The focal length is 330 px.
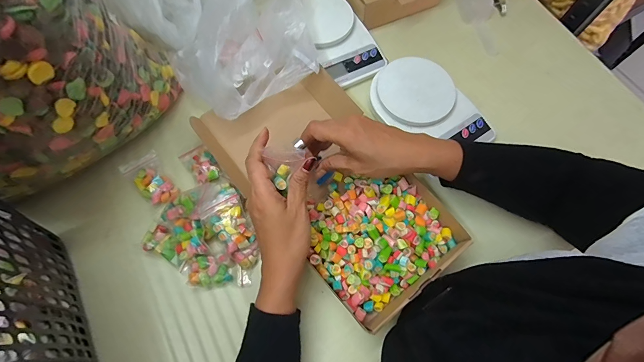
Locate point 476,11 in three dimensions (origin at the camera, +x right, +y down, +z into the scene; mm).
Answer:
(269, -294, 569)

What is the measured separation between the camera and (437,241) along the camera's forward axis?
0.407 metres

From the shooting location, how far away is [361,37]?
525 mm

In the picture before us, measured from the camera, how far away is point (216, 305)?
1.310 ft

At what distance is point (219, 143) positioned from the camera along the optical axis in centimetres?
46.5

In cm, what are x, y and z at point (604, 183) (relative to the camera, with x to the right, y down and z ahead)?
(30.7, 0.3, 35.6)

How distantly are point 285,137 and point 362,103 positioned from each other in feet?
0.425

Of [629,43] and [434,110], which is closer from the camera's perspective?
[434,110]

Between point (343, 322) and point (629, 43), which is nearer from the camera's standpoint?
point (343, 322)

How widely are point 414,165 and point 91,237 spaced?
0.416 metres

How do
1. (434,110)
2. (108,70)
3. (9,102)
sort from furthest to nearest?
(434,110) > (108,70) > (9,102)

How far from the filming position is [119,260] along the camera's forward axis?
415 mm

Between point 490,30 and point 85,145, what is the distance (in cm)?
62.8

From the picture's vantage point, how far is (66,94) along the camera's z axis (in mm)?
310

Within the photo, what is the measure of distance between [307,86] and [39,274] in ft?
1.268

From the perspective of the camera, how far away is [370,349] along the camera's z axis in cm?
38.0

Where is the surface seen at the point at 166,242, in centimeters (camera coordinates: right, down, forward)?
(-19.4, 7.7, 41.0)

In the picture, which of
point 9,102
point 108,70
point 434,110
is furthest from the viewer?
point 434,110

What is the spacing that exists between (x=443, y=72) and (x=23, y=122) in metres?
0.501

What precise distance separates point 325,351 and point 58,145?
1.197 feet

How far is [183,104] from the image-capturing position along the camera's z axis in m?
0.491

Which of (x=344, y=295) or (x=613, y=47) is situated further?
(x=613, y=47)

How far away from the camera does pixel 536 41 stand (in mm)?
548
